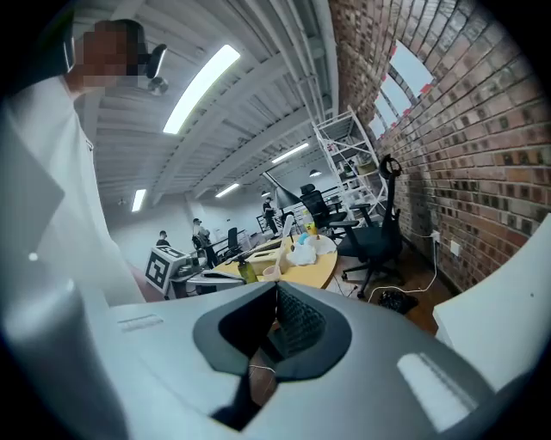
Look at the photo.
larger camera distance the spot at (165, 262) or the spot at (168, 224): The spot at (168, 224)
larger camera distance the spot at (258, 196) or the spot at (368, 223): The spot at (258, 196)
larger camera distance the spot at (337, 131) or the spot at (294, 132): The spot at (294, 132)
